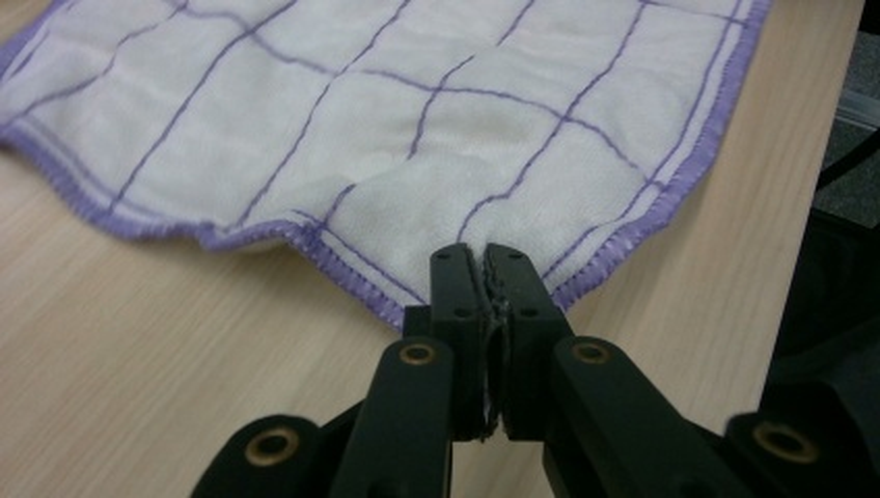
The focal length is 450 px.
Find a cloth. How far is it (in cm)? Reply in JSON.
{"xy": [376, 129], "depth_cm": 15.5}
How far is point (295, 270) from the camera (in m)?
0.14
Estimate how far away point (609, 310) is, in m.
0.13
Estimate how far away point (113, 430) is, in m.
0.12
